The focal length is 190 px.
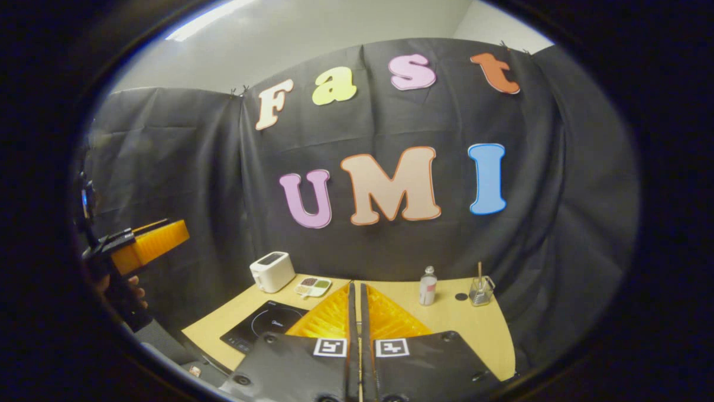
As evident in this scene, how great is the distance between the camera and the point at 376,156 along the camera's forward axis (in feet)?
2.453

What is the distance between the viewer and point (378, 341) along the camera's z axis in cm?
6.0

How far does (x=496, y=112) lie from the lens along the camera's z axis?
22.02 inches

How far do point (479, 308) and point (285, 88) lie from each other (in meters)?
1.519

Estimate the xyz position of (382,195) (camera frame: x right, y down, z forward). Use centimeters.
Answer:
(10.4, -2.6, 76.3)

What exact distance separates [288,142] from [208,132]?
0.555 metres

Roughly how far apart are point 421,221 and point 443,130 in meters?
0.426

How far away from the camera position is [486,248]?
65.9 centimetres

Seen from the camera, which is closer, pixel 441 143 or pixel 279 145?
pixel 441 143

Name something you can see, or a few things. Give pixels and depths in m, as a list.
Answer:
- small bottle (428,286): 0.583 m
- small divided dish (312,285): 0.806 m
- cooktop (265,325): 0.444 m
- white toaster (273,271): 0.763 m
- stick (480,271): 0.578 m

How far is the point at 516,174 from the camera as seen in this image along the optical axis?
575 mm

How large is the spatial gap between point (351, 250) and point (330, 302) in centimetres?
77.2

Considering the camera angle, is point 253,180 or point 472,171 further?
point 253,180

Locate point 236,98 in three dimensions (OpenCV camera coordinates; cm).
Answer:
(-86.4, -85.0, 97.4)

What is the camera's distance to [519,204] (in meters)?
0.586

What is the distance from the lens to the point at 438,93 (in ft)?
2.067

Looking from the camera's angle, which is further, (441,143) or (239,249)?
(239,249)

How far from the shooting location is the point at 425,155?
686 millimetres
